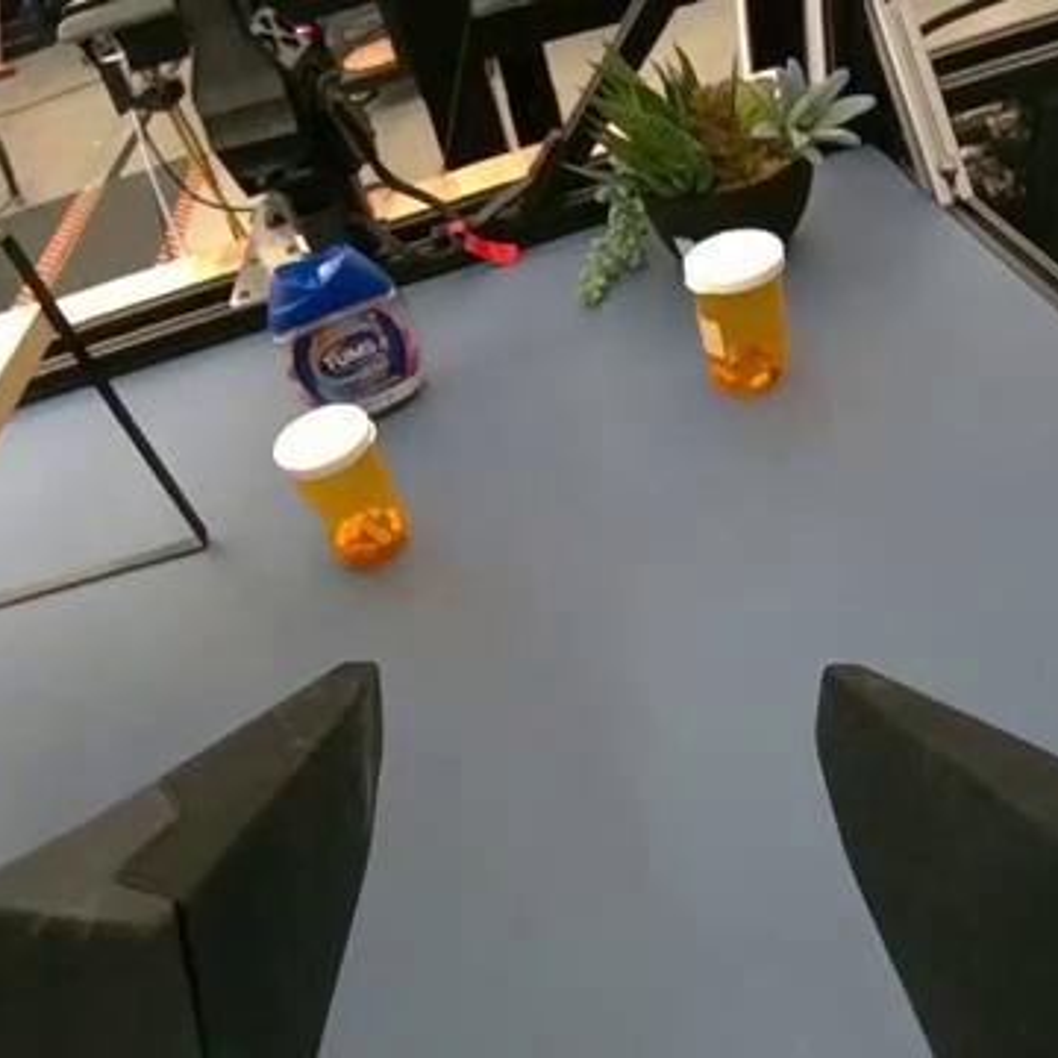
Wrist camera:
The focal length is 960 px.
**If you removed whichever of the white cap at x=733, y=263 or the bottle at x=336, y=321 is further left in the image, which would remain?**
The white cap.

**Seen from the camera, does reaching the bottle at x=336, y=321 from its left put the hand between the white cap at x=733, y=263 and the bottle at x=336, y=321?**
No.

